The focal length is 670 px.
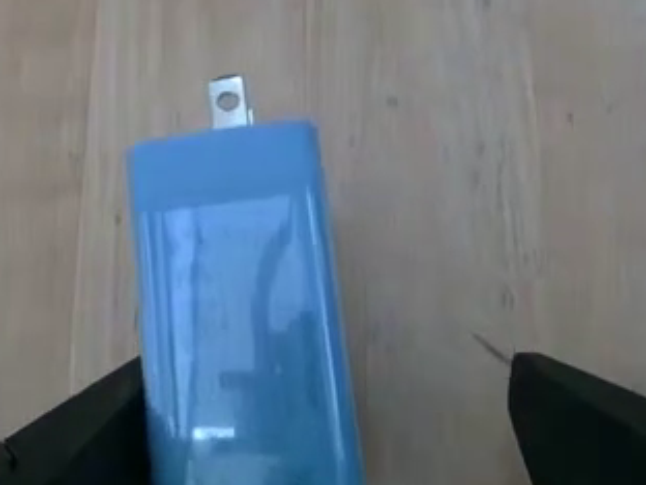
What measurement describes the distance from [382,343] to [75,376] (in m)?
0.059

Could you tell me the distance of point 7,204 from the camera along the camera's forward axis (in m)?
0.134

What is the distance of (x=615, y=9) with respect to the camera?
0.461 ft

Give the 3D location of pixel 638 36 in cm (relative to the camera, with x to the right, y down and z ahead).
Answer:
(6.3, -4.1, 13.9)

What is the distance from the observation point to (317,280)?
0.086 meters

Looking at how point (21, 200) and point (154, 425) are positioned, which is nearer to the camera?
point (154, 425)

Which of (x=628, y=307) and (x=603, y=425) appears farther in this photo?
(x=628, y=307)

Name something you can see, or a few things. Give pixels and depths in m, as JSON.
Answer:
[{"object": "metal prong", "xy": [228, 98], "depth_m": 0.138}]

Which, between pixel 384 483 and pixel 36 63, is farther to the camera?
pixel 36 63

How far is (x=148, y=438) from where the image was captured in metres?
0.085

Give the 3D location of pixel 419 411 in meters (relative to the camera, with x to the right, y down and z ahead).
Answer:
(0.017, 0.031, 0.122)

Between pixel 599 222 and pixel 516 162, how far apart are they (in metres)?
0.019

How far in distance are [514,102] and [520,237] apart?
0.090 feet

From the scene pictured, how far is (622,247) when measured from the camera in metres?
0.128

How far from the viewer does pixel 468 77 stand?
0.138 metres

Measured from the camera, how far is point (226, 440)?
83 mm

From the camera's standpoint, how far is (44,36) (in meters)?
0.144

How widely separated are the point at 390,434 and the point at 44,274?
74mm
